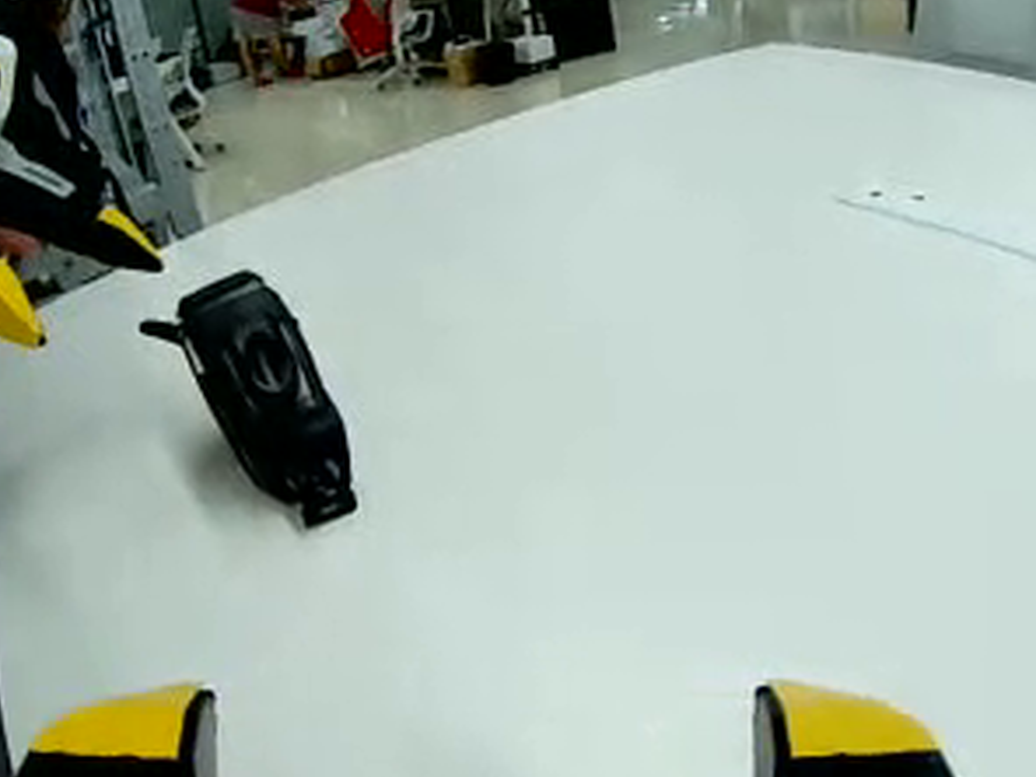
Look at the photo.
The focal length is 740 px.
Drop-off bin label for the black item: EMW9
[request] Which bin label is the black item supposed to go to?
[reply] The black item goes to the bin labelled EMW9.
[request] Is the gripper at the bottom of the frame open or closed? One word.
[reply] Open
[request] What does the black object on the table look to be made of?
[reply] Black plastic, it seems.
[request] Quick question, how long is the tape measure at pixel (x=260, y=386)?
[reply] 11.3cm
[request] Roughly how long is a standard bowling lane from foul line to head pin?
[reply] It's 60 feet, or about 18.3 metres, from the foul line to the head pin.
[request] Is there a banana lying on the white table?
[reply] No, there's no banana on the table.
